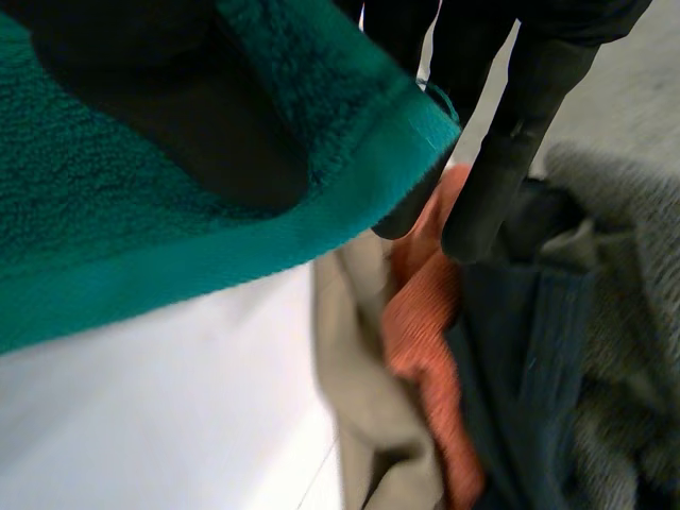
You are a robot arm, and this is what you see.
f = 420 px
Q1. For this image, determine the depth of the surface at (104, 429).
A1. 0.143 metres

Q2. Guess how far the surface at (521, 441) is from the lens.
A2. 0.180 metres

Q3. What distance separates the surface at (605, 179) from the camera?
A3. 0.207 metres

Q4. Find the depth of the surface at (617, 277).
A4. 0.167 metres

Q5. whether the surface at (95, 434) is farther from the viewer than the surface at (376, 242)
A5. no

